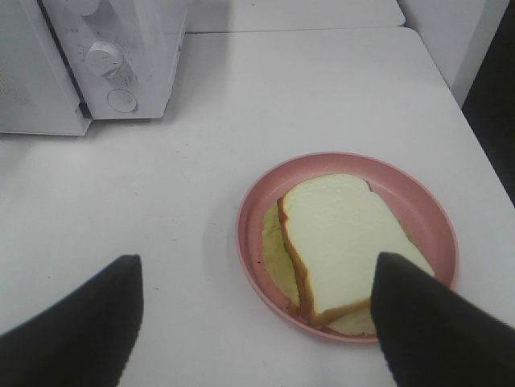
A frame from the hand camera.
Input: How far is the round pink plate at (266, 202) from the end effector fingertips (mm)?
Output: 315 millimeters.
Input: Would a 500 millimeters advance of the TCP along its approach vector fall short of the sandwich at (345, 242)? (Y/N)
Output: N.
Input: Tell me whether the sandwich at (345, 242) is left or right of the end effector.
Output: Right.
